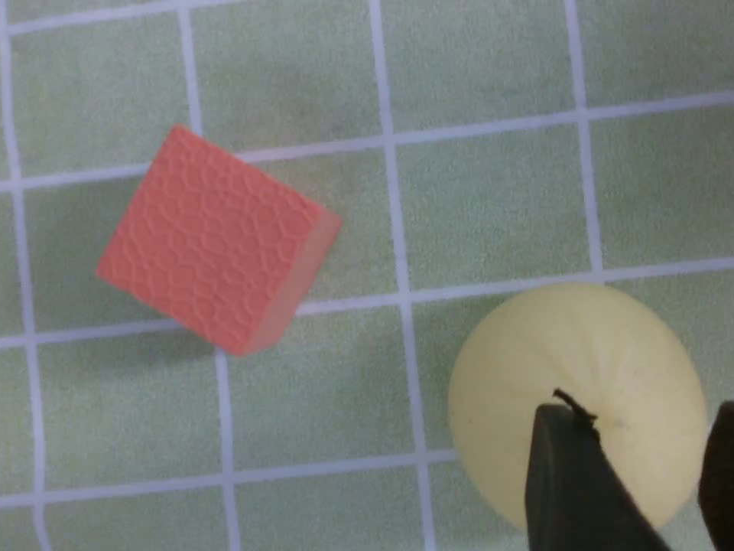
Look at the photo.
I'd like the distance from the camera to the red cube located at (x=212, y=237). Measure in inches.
5.5 inches
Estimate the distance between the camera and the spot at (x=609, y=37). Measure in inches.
6.7 inches
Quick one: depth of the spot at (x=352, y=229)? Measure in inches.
6.9 inches
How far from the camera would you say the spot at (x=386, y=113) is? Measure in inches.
6.9 inches
